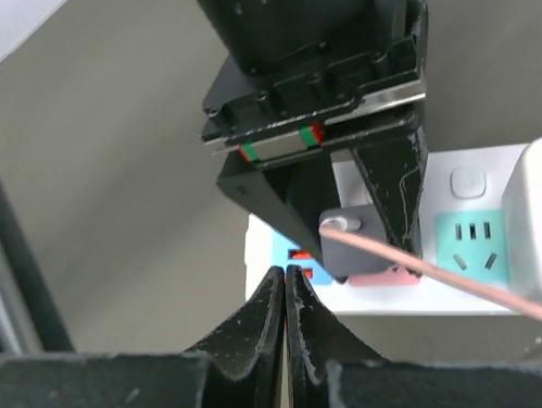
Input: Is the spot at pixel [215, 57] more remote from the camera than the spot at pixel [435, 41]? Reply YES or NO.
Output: YES.
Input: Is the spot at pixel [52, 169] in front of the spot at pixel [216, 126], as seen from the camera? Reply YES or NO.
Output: NO.
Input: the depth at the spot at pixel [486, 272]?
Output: 185 mm.
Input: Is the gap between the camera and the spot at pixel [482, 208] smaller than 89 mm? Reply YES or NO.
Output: NO.
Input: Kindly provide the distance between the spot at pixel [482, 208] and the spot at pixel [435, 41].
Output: 122 mm.
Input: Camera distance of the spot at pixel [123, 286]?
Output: 292 mm.
